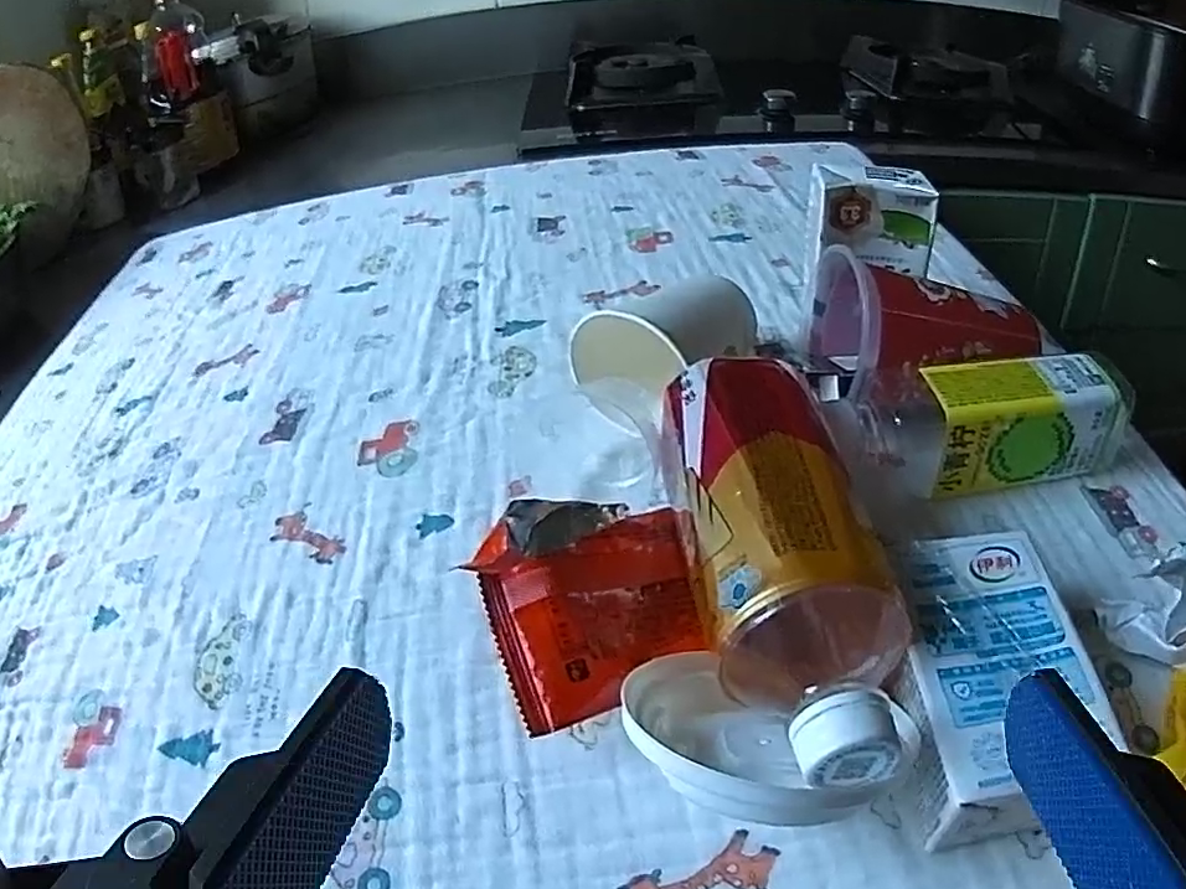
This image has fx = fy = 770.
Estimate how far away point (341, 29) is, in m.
1.022
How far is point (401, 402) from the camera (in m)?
0.416
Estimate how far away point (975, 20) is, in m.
1.145
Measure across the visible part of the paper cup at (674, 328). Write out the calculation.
Real size ≈ 10.0 cm
Endpoints: (589, 400), (731, 282)
Apparent size = √((731 - 589)² + (400 - 282)²) = 185 px
